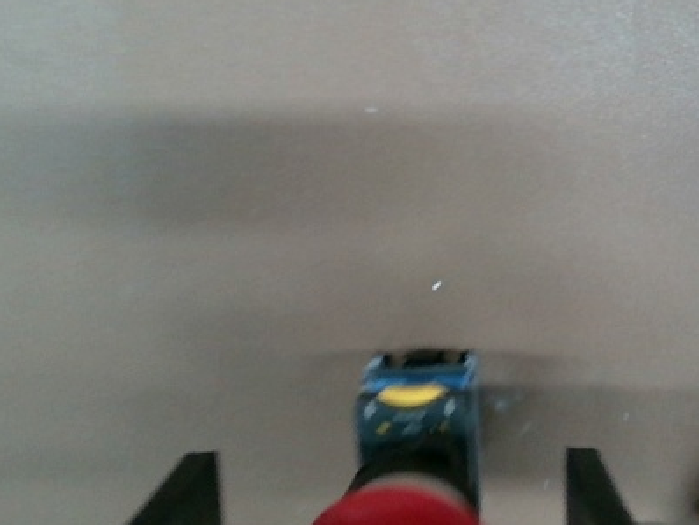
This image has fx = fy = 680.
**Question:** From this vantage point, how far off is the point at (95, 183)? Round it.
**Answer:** 8 in.

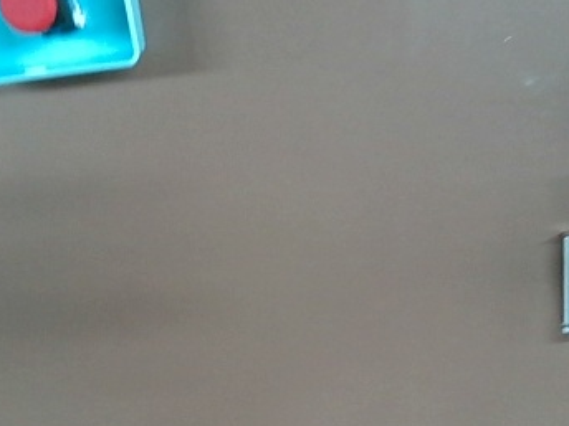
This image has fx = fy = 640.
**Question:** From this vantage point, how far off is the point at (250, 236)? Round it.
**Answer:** 22 in.

